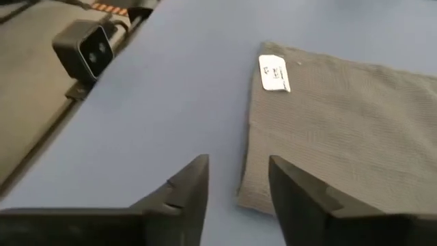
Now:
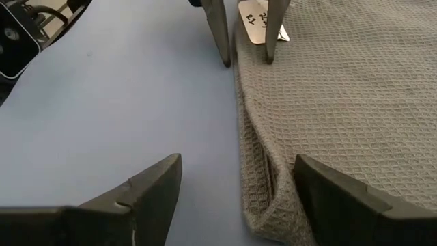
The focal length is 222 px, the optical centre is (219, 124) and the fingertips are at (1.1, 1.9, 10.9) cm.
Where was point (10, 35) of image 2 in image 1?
[101, 48]
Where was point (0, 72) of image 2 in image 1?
[91, 73]
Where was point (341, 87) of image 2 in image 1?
[312, 137]
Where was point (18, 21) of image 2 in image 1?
[106, 37]
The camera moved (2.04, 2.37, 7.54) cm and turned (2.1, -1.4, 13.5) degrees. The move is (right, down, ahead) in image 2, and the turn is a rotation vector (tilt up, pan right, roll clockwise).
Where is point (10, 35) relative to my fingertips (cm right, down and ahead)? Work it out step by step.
Match in image 1: (101, 48)
Lens distortion: small
Corrected for the turn = (101, 48) rotated by (-2.1, 1.4, -13.5) degrees = (96, 86)
Parallax in x = 96 − 10 = 86 px
Pixels from centre = 96 − 219 = -123 px
Depth = (focal length × move right − pixels from centre × move ahead) / parallax = (222 × 2.04 − (-123) × 7.54) / 86 = (452.88 − (-927.42)) / 86 = 1380.3 / 86 = 16.1 cm
Right of the camera = (x − centre x) × depth / focal length = (10 − 219) × 16.1 / 222 = -15.2 cm
Down from the camera = (y − centre y) × depth / focal length = (35 − 124) × 16.1 / 222 = -6.5 cm
Offset = (right, down, depth) − fingertips = (-15.2, -6.5, 16.1) − (1.1, 1.9, 10.9) = (-16.3, -8.4, 5.2) cm
Between the fingers? no
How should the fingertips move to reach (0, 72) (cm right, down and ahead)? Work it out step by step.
Match in image 1: (91, 73)
Lens distortion: small
Corrected for the turn = (91, 73) rotated by (-2.1, 1.4, -13.5) degrees = (92, 112)
Parallax in x = 92 − 0 = 92 px
Pixels from centre = 92 − 219 = -127 px
Depth = (focal length × move right − pixels from centre × move ahead) / parallax = (222 × 2.04 − (-127) × 7.54) / 92 = (452.88 − (-957.58)) / 92 = 1410.46 / 92 = 15.3 cm
Right of the camera = (x − centre x) × depth / focal length = (0 − 219) × 15.3 / 222 = -15.1 cm
Down from the camera = (y − centre y) × depth / focal length = (72 − 124) × 15.3 / 222 = -3.6 cm
Offset = (right, down, depth) − fingertips = (-15.1, -3.6, 15.3) − (1.1, 1.9, 10.9) = (-16.2, -5.5, 4.4) cm
Between the fingers? no
